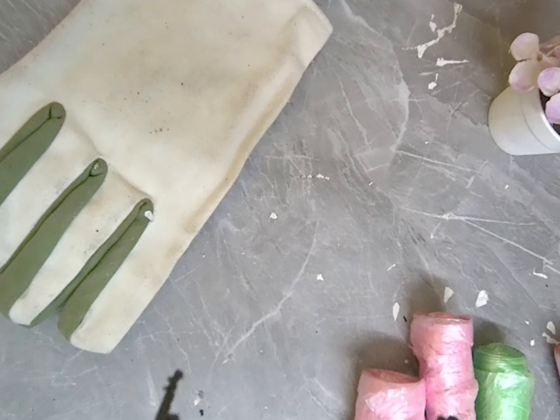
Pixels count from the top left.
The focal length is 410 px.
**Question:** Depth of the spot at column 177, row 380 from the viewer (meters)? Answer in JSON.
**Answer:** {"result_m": 0.255}

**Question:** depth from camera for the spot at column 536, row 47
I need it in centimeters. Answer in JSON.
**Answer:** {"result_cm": 24.9}

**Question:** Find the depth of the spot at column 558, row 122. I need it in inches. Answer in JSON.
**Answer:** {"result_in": 9.7}

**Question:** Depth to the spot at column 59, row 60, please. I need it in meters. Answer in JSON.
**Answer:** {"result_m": 0.248}

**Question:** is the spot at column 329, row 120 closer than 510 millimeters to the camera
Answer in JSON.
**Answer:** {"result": true}

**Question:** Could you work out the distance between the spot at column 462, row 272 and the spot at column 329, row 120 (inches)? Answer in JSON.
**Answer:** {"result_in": 5.7}

